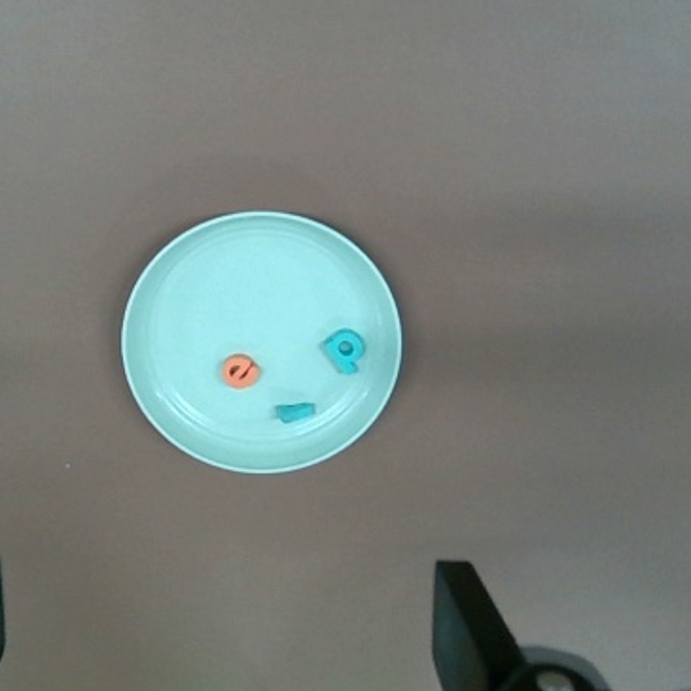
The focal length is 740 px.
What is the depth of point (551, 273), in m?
0.530
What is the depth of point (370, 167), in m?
0.507
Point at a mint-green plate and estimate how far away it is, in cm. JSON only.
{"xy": [258, 286], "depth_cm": 52.8}
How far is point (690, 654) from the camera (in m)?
0.635
